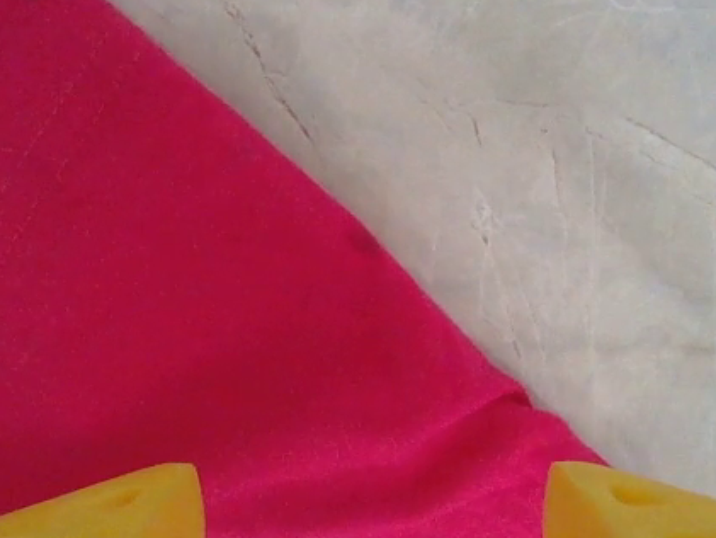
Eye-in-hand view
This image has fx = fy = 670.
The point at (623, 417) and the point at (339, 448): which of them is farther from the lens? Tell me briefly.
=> That's the point at (623, 417).
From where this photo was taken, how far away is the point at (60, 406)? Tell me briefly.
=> Approximately 15.3cm.
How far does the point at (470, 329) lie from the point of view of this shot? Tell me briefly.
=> It's 17.3cm away.
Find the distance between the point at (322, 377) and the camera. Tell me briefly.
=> Approximately 16.2cm.
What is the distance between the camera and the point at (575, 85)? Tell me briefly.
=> 16.0cm.
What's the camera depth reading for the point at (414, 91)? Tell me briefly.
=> That's 15.3cm.
